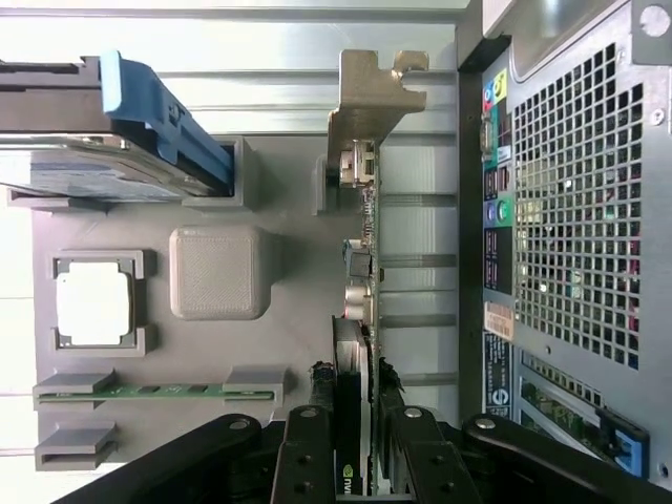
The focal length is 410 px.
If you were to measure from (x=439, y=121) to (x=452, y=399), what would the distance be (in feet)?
0.60

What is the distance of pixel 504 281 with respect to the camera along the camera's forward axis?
22.8cm

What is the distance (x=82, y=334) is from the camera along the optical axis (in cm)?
24.4

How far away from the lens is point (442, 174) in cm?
27.1

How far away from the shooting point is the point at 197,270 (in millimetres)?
123

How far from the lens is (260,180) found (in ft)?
0.86

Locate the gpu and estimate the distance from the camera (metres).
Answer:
(362, 273), 0.148 metres

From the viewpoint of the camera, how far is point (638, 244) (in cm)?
13.3

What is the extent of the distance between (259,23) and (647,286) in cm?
25.6

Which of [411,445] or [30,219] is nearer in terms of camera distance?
[411,445]

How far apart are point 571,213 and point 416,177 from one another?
0.12m

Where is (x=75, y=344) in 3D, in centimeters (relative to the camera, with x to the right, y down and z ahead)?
(-15.7, 5.3, 24.8)

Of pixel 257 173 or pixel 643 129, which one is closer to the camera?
pixel 643 129

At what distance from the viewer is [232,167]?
0.739 feet

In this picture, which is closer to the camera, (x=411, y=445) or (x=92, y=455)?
(x=411, y=445)

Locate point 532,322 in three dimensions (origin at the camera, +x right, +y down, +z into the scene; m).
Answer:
(0.095, 0.032, 0.198)

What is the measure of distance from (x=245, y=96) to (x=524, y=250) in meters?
0.19

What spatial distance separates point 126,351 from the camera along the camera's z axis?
248mm
